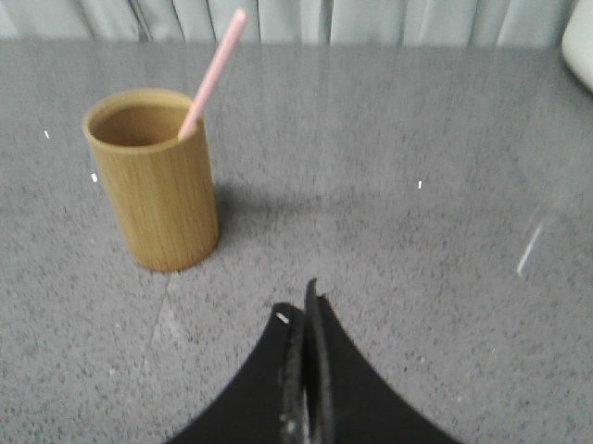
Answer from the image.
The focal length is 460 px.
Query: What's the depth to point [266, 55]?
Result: 68.1 cm.
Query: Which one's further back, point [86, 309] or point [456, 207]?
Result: Point [456, 207].
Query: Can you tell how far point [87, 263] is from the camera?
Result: 39.7 cm.
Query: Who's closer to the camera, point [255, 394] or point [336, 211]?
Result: Point [255, 394].
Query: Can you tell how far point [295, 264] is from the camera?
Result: 39.4 cm.
